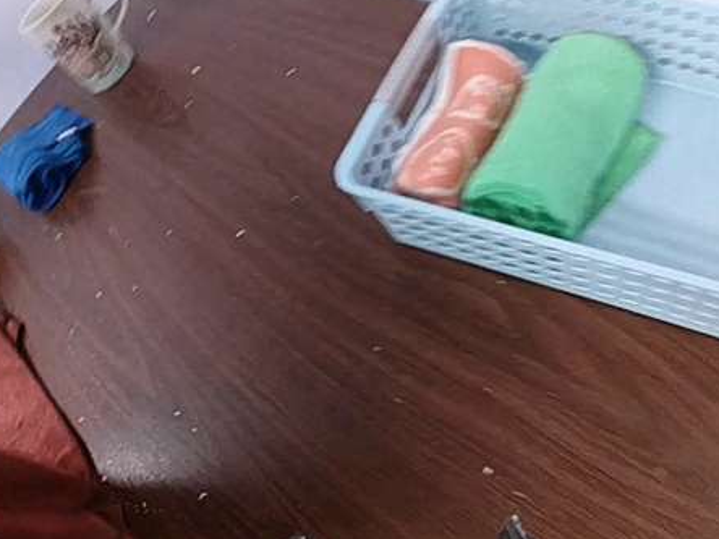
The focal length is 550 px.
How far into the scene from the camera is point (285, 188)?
1.451 ft

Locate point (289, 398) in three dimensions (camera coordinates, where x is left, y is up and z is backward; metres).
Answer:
(0.048, -0.087, -0.361)

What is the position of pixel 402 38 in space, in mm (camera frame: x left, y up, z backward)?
(-37, 214, -477)

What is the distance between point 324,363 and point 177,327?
0.450ft

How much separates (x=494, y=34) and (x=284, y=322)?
0.274m

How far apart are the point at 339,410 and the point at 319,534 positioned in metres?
0.082

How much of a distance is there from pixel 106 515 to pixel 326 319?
0.232 m

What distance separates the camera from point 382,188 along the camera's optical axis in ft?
1.136

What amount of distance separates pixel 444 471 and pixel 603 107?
240mm

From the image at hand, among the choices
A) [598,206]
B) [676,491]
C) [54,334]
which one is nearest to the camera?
[676,491]

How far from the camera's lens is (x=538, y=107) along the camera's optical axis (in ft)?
0.986

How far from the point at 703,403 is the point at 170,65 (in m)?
0.628

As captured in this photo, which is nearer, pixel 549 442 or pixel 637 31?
pixel 549 442

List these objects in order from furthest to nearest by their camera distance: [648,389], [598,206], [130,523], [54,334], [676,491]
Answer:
[54,334]
[130,523]
[598,206]
[648,389]
[676,491]

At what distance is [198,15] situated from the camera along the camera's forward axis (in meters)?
0.634

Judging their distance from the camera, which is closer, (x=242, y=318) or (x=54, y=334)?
(x=242, y=318)

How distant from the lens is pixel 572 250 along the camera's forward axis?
25.2 cm

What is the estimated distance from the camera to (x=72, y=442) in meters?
0.412

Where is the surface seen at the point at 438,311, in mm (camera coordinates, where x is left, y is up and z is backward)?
(-50, -27, -351)

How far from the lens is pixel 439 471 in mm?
306

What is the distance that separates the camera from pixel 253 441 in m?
0.357

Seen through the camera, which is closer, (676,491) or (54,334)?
(676,491)

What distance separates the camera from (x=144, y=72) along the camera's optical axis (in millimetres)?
618
